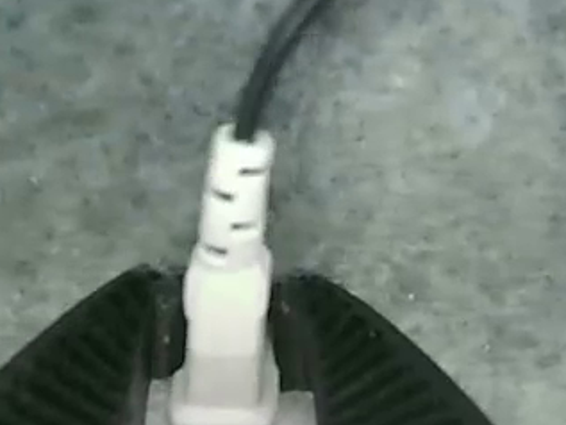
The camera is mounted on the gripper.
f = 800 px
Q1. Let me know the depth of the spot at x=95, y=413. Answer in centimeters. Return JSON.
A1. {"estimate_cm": 9.5}

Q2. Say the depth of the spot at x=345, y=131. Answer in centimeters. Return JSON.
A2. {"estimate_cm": 10.1}

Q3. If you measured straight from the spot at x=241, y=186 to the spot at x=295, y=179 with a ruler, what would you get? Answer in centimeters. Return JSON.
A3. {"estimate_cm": 0.7}

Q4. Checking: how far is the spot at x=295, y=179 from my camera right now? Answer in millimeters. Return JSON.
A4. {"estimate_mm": 104}

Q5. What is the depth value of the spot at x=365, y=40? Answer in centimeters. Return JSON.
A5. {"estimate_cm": 9.5}

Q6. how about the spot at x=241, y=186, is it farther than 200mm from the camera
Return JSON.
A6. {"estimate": false}

